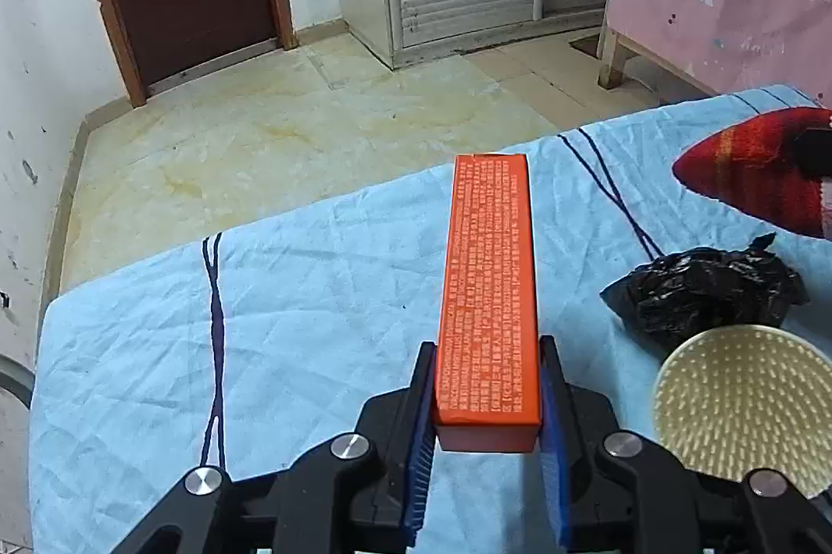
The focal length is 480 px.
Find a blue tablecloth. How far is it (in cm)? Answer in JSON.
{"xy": [295, 332], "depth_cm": 18.3}
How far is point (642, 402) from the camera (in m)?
0.165
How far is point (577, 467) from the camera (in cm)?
7.4
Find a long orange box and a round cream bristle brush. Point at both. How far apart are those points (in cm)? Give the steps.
Long orange box: pixel (488, 285), depth ≈ 12.1 cm
Round cream bristle brush: pixel (756, 410), depth ≈ 12.9 cm
Gap across the image ≈ 9.6 cm
Depth gap = 12.9 - 12.1 = 0.8 cm
Straight-line distance = √(gap across the image² + depth gap²) = √(9.6² + 0.8²) = 9.6 cm
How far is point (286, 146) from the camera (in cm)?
154.1
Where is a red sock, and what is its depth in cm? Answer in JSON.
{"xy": [756, 175], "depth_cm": 16.3}
